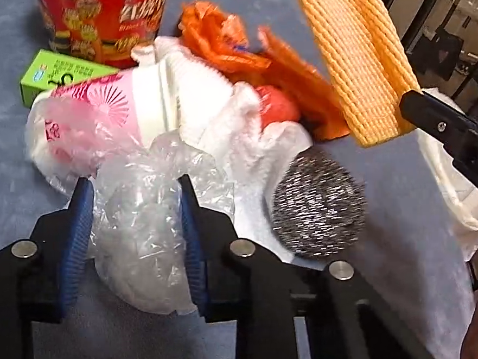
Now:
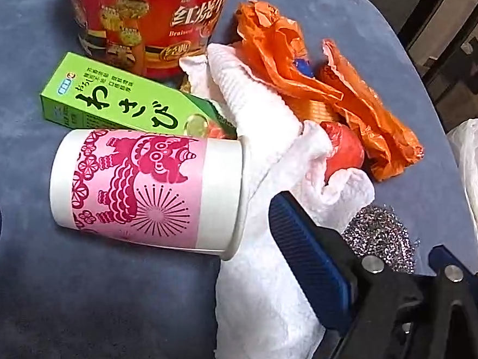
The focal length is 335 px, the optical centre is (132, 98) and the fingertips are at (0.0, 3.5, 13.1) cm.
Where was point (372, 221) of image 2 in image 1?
[312, 165]
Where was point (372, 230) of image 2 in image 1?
[313, 173]
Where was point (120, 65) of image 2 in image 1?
[83, 58]
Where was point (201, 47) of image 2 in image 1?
[148, 39]
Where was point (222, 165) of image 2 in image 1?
[167, 126]
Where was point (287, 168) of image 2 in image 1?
[223, 121]
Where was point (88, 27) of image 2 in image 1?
[55, 29]
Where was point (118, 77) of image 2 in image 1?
[81, 66]
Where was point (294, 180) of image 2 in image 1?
[230, 129]
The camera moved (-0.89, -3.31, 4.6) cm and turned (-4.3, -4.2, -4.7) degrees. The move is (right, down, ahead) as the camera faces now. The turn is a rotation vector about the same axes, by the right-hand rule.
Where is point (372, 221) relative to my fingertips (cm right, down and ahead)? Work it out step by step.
Match in image 1: (312, 165)
Lens distortion: too large to triangulate
Estimated depth ≈ 15.8 cm
Right of the camera ≈ 14.9 cm
Down from the camera ≈ 7.6 cm
From the fingertips = (right, down, depth) - fingertips = (14.9, 7.6, 15.8) - (0.0, 3.5, 13.1) = (14.9, 4.1, 2.7) cm
Between the fingers? no
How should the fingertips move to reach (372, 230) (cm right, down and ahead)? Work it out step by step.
Match in image 1: (313, 173)
Lens distortion: too large to triangulate
Estimated depth ≈ 15.4 cm
Right of the camera ≈ 14.7 cm
Down from the camera ≈ 8.1 cm
From the fingertips = (right, down, depth) - fingertips = (14.7, 8.1, 15.4) - (0.0, 3.5, 13.1) = (14.7, 4.6, 2.3) cm
Between the fingers? no
